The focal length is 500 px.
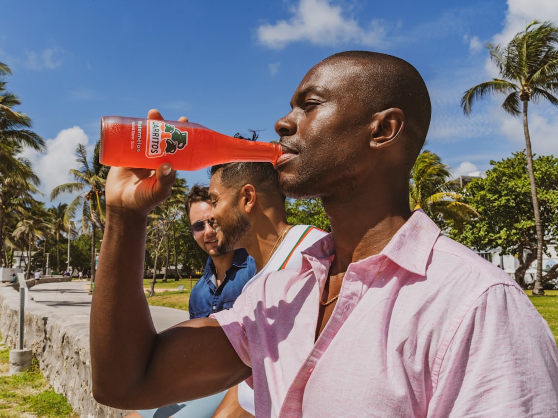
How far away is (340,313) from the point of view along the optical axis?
1356mm

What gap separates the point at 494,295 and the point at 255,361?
0.75 m

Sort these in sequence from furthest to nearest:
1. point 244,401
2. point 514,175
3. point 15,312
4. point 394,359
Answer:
point 514,175
point 15,312
point 244,401
point 394,359

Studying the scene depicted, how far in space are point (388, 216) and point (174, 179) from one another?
26.5 inches

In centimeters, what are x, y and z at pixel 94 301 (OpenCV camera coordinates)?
(-58, 29, 156)

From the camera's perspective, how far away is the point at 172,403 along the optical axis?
1.76 m

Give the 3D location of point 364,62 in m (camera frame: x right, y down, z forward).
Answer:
(0.27, -0.47, 1.60)

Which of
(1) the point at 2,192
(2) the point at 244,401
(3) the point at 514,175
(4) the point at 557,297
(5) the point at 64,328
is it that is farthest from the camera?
(1) the point at 2,192

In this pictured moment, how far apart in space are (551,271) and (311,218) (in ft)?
49.5

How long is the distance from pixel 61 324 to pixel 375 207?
634cm

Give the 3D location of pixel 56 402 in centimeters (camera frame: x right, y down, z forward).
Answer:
(-288, 251, 650)

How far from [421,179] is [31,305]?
19.1 metres

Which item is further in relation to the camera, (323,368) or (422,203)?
(422,203)

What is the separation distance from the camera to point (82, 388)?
561 cm

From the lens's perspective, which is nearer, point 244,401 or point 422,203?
point 244,401

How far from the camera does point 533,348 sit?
109cm

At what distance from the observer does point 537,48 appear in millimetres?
21688

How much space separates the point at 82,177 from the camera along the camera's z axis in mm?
33531

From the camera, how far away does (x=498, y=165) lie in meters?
30.4

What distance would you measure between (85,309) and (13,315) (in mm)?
9224

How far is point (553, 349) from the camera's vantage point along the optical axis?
45.0 inches

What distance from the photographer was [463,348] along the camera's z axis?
1.12m

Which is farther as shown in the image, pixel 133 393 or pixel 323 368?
pixel 133 393
